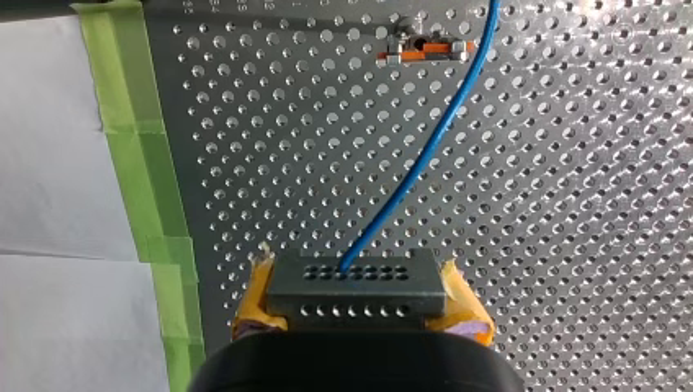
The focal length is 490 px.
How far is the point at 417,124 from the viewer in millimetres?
381

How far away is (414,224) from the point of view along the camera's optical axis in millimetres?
414

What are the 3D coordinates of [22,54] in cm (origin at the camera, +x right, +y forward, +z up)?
(-25.2, 38.0, 12.0)

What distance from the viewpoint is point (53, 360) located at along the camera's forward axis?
51.0cm

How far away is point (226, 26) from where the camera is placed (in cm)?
36.2

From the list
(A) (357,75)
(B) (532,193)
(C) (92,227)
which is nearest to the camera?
(A) (357,75)

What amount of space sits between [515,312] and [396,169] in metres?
0.173

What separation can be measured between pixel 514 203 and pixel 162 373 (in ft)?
1.230

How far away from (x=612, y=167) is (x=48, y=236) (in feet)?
1.578

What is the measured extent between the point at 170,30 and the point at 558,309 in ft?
1.292

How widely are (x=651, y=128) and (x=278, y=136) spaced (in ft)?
0.939

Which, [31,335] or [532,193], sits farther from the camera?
[31,335]

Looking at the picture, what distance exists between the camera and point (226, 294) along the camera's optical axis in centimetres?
45.2

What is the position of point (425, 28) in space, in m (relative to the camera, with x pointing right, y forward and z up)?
(0.055, 0.355, 0.131)

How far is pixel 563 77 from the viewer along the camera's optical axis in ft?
1.187

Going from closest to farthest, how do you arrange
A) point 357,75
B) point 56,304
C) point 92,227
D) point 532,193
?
point 357,75 < point 532,193 < point 92,227 < point 56,304

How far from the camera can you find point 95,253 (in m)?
0.446

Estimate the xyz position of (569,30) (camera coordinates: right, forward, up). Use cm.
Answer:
(15.6, 34.9, 12.7)

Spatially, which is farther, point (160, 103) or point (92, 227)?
point (92, 227)

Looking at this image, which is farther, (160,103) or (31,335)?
(31,335)

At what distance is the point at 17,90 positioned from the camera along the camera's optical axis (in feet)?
1.285

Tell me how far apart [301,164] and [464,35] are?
157mm

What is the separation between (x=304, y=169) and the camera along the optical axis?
401 millimetres
